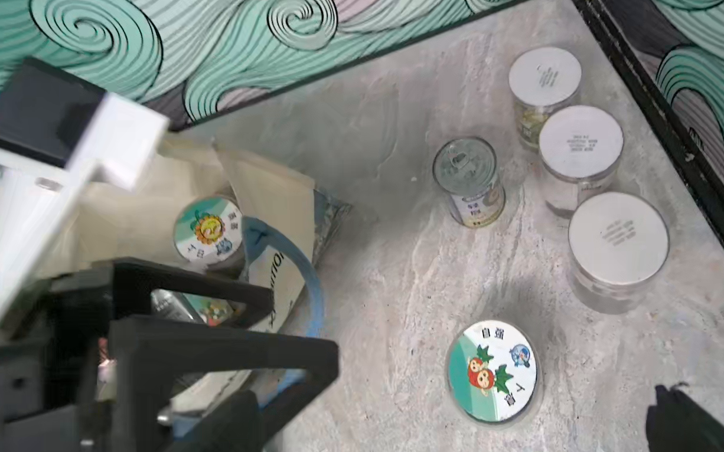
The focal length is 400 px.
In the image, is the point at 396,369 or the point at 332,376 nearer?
the point at 332,376

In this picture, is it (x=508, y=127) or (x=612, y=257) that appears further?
(x=508, y=127)

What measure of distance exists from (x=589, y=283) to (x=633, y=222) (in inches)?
2.62

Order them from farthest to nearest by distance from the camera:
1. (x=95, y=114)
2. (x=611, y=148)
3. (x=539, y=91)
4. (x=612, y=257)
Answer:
(x=539, y=91) > (x=611, y=148) > (x=612, y=257) > (x=95, y=114)

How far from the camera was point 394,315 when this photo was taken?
47.7 cm

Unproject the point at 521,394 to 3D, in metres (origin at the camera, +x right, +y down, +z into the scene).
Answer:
(0.138, 0.135, 0.333)

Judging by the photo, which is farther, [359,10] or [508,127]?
[359,10]

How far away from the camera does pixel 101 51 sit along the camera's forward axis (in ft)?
2.330

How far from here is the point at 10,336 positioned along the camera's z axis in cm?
16.9

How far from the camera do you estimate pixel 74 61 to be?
0.727m

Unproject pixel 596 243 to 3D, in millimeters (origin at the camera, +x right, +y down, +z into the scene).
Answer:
(215, 16, 331)

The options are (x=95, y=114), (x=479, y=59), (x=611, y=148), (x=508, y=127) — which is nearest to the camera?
(x=95, y=114)

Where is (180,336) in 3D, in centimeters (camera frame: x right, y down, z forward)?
(-5.6, 3.2, 14.9)

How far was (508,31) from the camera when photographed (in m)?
0.590

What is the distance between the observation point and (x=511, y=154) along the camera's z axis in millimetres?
499

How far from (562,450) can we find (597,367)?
0.080m

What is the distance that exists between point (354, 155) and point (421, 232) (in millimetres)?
167

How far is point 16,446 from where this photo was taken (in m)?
0.146

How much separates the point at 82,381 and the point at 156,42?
0.657m

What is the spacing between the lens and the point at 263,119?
701 millimetres

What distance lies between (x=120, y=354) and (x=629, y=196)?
0.379m

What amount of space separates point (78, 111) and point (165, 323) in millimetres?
81

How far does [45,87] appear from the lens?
0.538 ft
